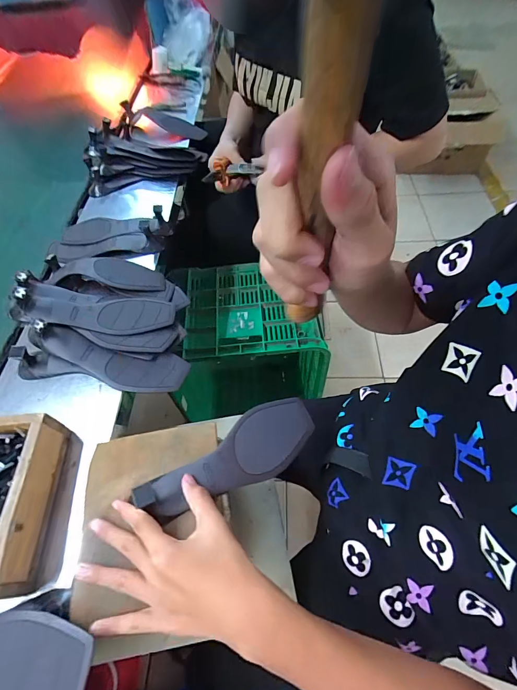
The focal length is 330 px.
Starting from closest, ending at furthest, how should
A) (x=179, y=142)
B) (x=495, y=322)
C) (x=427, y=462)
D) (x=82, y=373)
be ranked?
(x=495, y=322)
(x=427, y=462)
(x=82, y=373)
(x=179, y=142)

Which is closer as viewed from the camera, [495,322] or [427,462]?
[495,322]

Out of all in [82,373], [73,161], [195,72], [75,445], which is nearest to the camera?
[75,445]

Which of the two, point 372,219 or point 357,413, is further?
point 357,413

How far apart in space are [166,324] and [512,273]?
1.435 ft

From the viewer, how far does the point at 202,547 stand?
0.30m

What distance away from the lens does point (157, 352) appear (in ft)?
1.63

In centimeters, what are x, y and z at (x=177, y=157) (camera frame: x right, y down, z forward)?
(-18.5, -42.7, 75.5)

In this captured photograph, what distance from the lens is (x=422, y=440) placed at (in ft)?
1.11

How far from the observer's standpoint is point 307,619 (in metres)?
0.28

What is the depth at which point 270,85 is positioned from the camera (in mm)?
634

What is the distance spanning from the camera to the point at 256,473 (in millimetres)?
382

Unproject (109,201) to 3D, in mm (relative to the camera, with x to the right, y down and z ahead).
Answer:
(-344, -331, 767)

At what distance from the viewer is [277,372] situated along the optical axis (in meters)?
1.27

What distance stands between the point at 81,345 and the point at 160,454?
0.708ft

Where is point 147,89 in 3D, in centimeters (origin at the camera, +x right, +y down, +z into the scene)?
(-36.3, -83.0, 108.0)

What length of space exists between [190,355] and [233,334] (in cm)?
11.9

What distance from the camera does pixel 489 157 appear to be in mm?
2008

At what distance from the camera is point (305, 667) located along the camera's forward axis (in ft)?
0.88

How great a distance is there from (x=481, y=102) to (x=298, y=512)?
261.8 cm

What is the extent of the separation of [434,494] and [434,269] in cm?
22.5

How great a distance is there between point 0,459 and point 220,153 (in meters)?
0.68

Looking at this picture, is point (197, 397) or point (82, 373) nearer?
point (82, 373)
